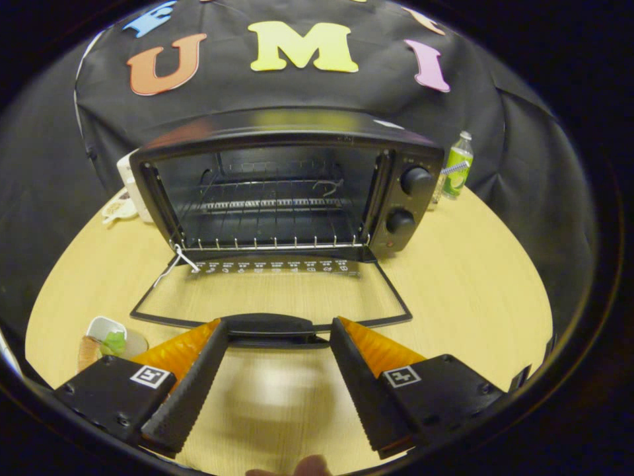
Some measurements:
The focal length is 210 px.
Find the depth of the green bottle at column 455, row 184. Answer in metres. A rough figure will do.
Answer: Approx. 0.44 metres.
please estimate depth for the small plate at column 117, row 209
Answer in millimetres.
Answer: Approx. 341 millimetres.
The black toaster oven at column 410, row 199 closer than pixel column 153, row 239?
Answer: Yes.
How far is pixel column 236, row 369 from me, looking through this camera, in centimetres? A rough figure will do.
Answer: Approx. 16 centimetres.
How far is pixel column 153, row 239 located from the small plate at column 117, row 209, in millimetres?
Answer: Approx. 207 millimetres.
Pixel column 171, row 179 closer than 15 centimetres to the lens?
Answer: No.
